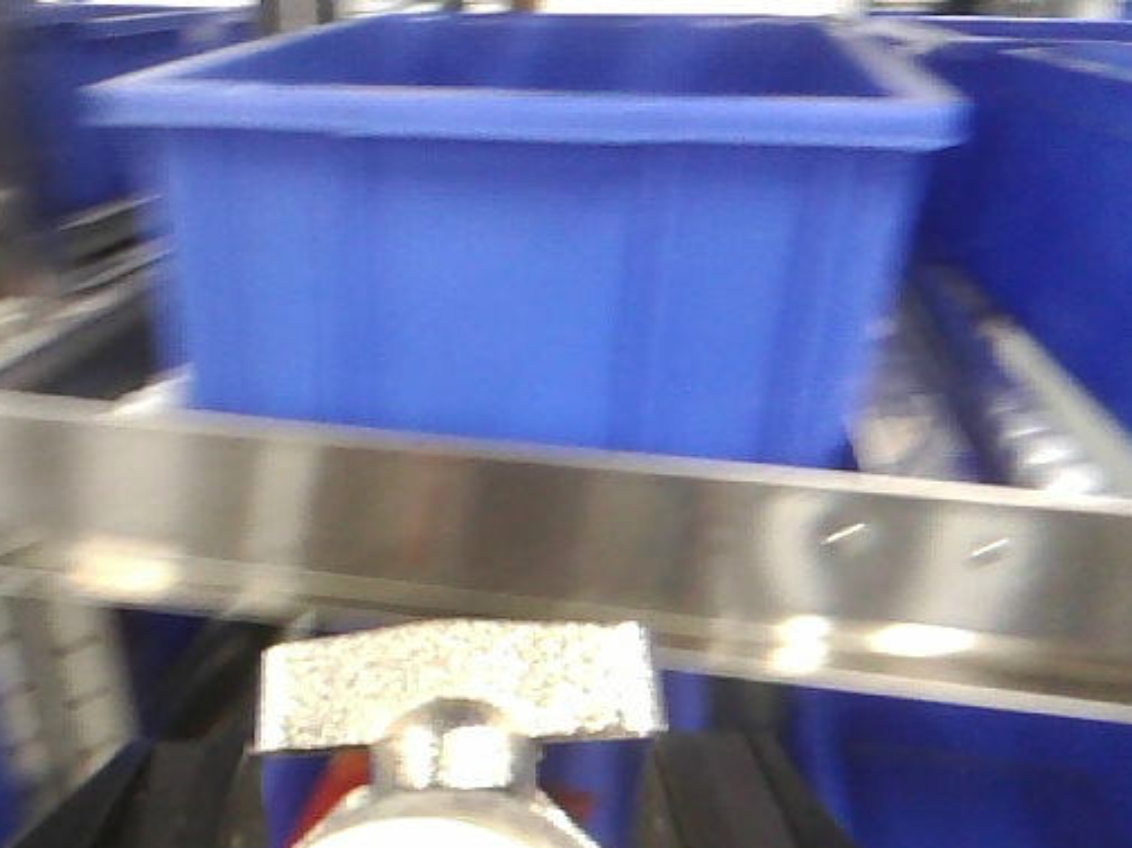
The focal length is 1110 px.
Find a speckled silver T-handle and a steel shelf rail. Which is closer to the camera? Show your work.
Speckled silver T-handle: at (457, 682), depth ≈ 11.3 cm
Steel shelf rail: at (525, 529), depth ≈ 49.1 cm
Comparison: 11.3 < 49.1
Closer: speckled silver T-handle
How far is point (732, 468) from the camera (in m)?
0.456
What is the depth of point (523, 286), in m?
0.464
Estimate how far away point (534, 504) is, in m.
0.485
